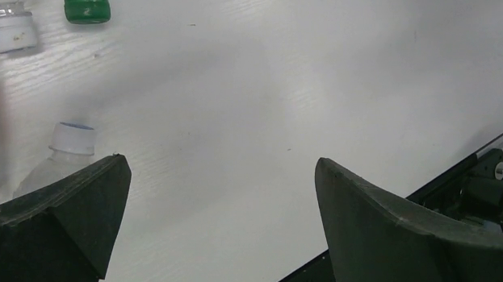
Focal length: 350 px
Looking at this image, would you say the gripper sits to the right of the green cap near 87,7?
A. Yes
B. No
A.
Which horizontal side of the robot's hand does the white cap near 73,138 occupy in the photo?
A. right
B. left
B.
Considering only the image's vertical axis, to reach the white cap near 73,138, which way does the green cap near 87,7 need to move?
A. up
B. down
B.
